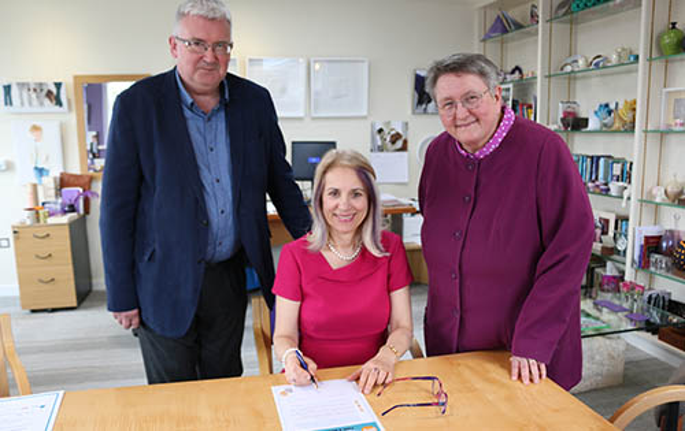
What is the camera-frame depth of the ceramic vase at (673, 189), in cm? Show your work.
Edge pixels: (674, 176), (674, 202)
Real size across the view ~ 15.5 cm
Size in pixels = 202 - 176 = 26 px
Focal length ~ 530 px
Depth = focal length * real size / size in pixels = 530 * 15.5 / 26 = 316.0 cm
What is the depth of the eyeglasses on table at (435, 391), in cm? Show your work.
Edge pixels: (377, 395), (447, 393)
Real size across the view ~ 17.9 cm
Size in pixels = sqrt((447 - 377)**2 + (395 - 393)**2) = 70 px
Depth = focal length * real size / size in pixels = 530 * 17.9 / 70 = 135.5 cm
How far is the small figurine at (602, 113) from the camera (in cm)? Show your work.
Edge pixels: (605, 102), (605, 128)
Real size across the view ~ 19.1 cm
Size in pixels = 128 - 102 = 26 px
Depth = focal length * real size / size in pixels = 530 * 19.1 / 26 = 389.3 cm
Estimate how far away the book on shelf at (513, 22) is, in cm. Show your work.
Edge pixels: (500, 11), (522, 28)
Real size across the view ~ 24.5 cm
Size in pixels = sqrt((522 - 500)**2 + (28 - 11)**2) = 28 px
Depth = focal length * real size / size in pixels = 530 * 24.5 / 28 = 463.8 cm
